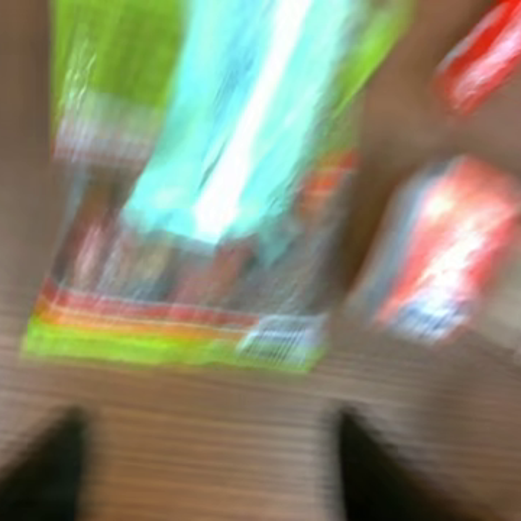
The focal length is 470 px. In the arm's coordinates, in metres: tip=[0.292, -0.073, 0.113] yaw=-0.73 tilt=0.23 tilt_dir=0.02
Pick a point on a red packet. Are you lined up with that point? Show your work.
Red packet: at (488, 55)
Spot straight below the gripper: (171, 274)
Error right in the picture ~ 0.146 m
Error up in the picture ~ 0.087 m
Picture right, in the arm's axes = (cos(yaw), sin(yaw)) = (cos(-0.73), sin(-0.73)) = (0.745, -0.667)
Picture up, in the arm's axes = (-sin(yaw), cos(yaw)) = (0.667, 0.745)
Move = error right * picture right + error up * picture up = 0.146 * (0.745, -0.667) + 0.087 * (0.667, 0.745) = (0.167, -0.033) m
Goal = tip + move = (0.292, -0.073) + (0.167, -0.033) = (0.459, -0.106) m
Length of the move = sqrt(0.167**2 + (-0.033)**2) = 0.170 m
Lined up (within 0.02 m)? 0.170 >= 0.02, so no
